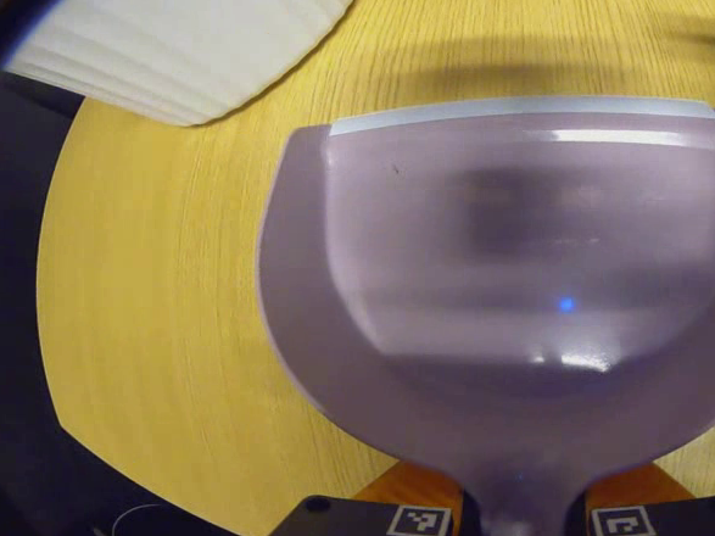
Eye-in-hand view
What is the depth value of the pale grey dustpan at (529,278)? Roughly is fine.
13 centimetres
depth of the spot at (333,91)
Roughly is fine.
19 centimetres
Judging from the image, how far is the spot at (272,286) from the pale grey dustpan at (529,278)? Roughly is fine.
10 centimetres
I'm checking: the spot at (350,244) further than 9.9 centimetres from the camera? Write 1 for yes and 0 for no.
1
